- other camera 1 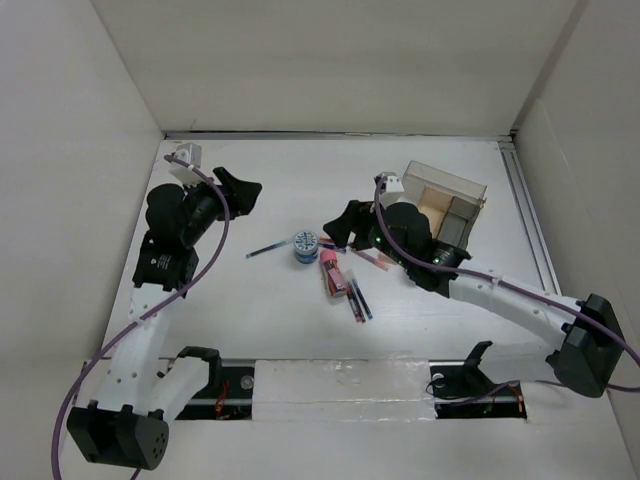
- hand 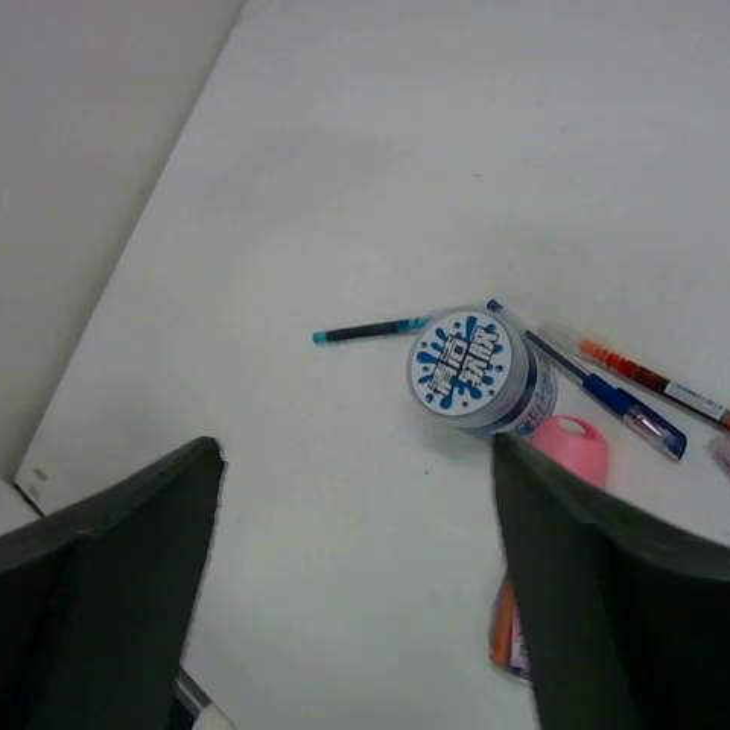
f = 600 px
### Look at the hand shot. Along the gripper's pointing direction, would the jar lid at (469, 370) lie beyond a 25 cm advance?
no

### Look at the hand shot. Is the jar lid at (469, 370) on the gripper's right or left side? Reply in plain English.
It's right for the jar lid at (469, 370).

